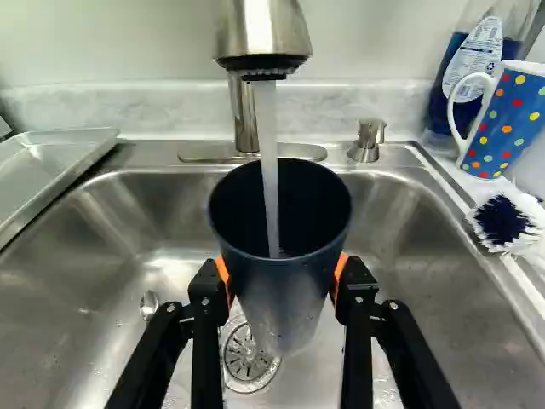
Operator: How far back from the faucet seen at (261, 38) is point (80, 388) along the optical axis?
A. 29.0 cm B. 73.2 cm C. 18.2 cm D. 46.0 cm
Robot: C
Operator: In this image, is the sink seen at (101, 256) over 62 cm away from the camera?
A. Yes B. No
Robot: B
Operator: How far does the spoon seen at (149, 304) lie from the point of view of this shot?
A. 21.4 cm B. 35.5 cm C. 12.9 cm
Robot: B
